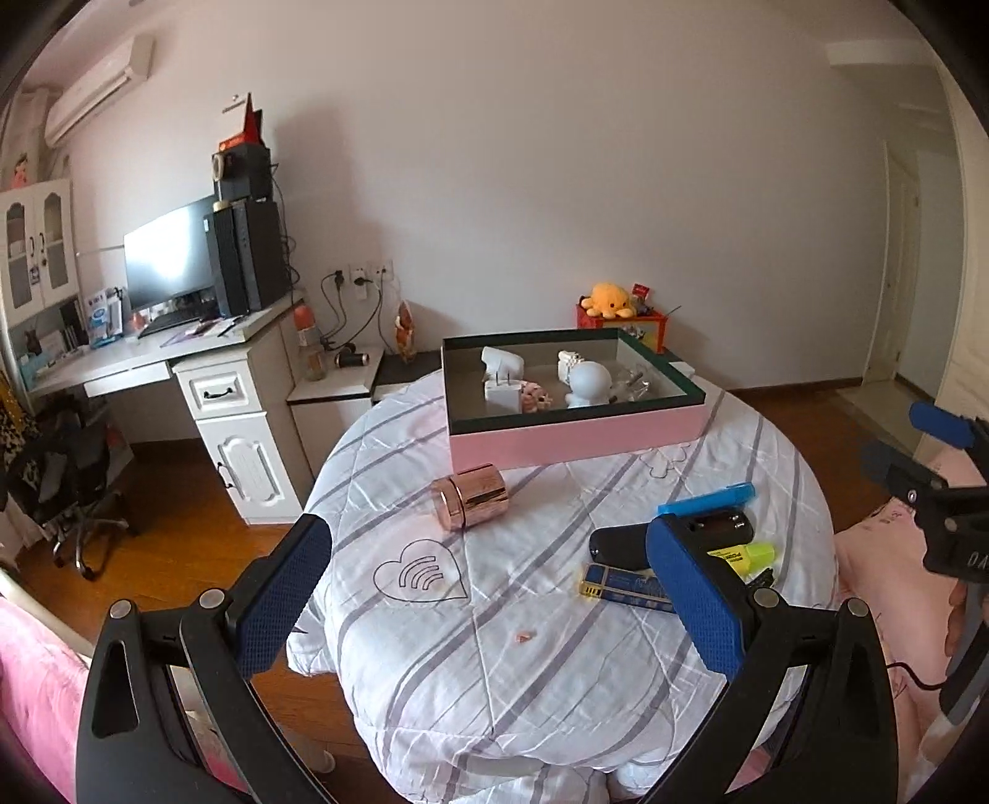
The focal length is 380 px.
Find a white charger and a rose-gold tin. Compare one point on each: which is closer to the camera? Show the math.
White charger: at (502, 393), depth: about 40.6 cm
Rose-gold tin: at (471, 506), depth: about 28.6 cm
Comparison: 28.6 < 40.6
Closer: rose-gold tin
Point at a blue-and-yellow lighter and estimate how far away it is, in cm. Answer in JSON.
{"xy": [625, 585], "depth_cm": 22.8}
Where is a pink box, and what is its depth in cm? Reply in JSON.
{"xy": [575, 433], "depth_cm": 36.1}
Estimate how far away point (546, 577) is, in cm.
25.2
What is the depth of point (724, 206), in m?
1.337
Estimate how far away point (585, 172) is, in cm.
124.9
